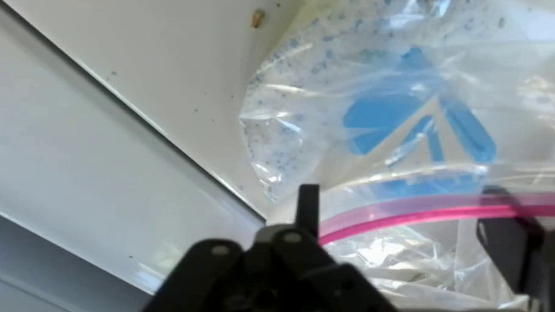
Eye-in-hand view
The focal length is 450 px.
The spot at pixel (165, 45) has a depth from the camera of twenty-two centimetres.
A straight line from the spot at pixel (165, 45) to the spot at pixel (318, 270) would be sixteen centimetres long.
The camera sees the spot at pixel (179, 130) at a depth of twenty-five centimetres.
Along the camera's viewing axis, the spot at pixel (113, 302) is thirty-six centimetres out.
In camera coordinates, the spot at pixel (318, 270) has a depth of ten centimetres.
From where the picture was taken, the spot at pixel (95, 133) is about twenty-four centimetres away.
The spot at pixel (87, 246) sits twenty-seven centimetres from the camera.
